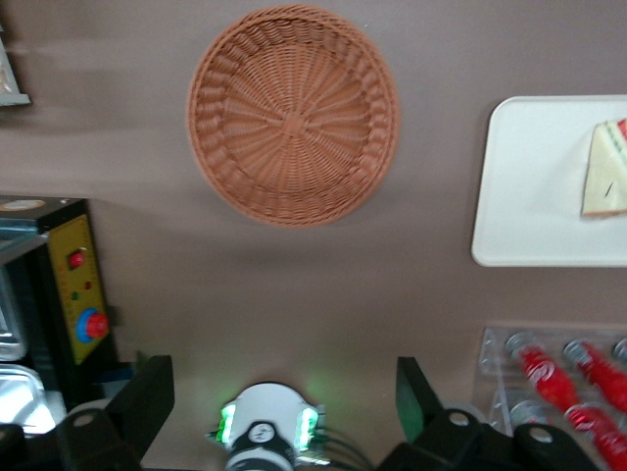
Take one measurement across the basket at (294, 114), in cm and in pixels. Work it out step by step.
Actual span ≈ 28.8 cm
Edges: (187, 115), (398, 115)
Span in the image = 398 − 187 = 211 px
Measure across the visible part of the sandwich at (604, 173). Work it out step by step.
Actual span ≈ 14.6 cm
Edges: (604, 122), (604, 216)
Span in the image = 216 − 122 = 94 px
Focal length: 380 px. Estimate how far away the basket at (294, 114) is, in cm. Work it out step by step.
Distance = focal length × actual span ÷ span in the image = 380 × 28.8 ÷ 211 = 51.9 cm
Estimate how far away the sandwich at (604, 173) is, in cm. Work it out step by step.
Distance = focal length × actual span ÷ span in the image = 380 × 14.6 ÷ 94 = 59.0 cm
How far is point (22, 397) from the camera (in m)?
0.613
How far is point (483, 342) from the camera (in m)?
0.701
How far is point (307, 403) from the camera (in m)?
0.750
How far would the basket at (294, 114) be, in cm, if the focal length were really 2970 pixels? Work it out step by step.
Distance = focal length × actual span ÷ span in the image = 2970 × 28.8 ÷ 211 = 405.4 cm
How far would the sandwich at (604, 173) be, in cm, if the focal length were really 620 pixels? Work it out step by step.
Distance = focal length × actual span ÷ span in the image = 620 × 14.6 ÷ 94 = 96.3 cm
